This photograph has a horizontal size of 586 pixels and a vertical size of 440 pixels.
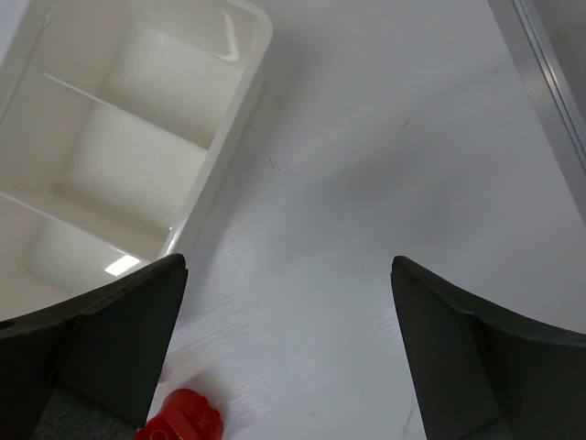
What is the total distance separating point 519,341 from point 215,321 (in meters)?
0.285

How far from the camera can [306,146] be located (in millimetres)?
312

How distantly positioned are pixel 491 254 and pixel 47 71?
0.378 meters

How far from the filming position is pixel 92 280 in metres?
0.308

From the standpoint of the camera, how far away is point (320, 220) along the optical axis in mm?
315

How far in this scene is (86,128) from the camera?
30.0 cm

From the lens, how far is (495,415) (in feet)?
0.232

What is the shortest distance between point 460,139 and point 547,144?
0.081 metres

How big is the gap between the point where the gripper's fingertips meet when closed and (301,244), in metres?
0.167

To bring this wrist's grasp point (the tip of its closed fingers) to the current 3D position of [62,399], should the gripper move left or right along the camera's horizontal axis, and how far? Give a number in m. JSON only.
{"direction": "left", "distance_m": 0.044}

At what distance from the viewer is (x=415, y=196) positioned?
0.318m

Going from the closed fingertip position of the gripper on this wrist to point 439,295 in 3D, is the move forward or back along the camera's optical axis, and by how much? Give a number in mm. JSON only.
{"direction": "back", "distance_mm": 51}

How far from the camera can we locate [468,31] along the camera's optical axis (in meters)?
0.313

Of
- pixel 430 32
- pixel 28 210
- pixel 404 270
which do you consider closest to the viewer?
pixel 404 270

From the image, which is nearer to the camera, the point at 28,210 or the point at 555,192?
the point at 28,210

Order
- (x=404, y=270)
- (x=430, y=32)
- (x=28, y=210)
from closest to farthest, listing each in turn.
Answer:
(x=404, y=270) < (x=28, y=210) < (x=430, y=32)

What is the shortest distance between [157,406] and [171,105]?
26.3cm

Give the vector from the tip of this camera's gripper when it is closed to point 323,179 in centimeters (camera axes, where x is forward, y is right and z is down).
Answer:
(16.5, 2.5, -5.2)

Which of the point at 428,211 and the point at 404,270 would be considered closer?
the point at 404,270

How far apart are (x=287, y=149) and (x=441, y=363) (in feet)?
0.792

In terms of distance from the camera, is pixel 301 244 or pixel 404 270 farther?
pixel 301 244

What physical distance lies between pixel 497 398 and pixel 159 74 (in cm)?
32.1

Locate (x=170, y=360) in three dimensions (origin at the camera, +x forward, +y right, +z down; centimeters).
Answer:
(31.5, -11.5, 12.7)

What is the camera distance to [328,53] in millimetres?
309

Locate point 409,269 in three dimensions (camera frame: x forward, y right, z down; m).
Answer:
(0.125, 0.038, 0.018)

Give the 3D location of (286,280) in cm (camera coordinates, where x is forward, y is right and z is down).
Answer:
(31.6, -1.3, 5.5)

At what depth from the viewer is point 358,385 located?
1.062 ft
